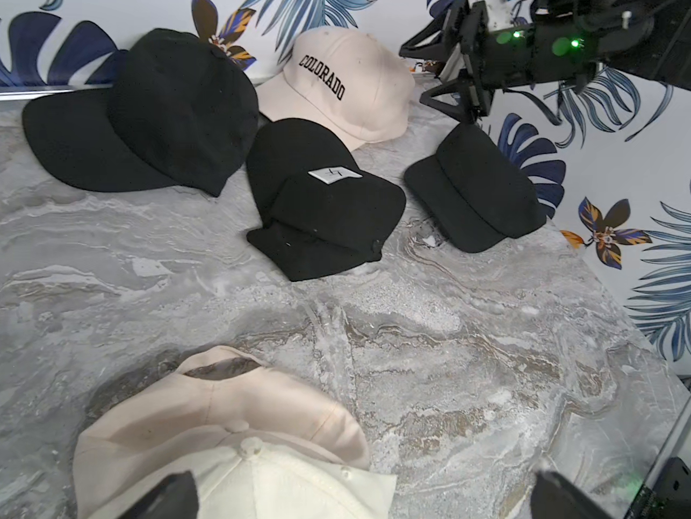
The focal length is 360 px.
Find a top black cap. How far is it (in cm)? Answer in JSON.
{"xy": [476, 192], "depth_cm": 55.8}
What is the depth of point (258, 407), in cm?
29.9
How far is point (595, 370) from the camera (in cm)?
53.0
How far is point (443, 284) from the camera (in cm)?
49.9
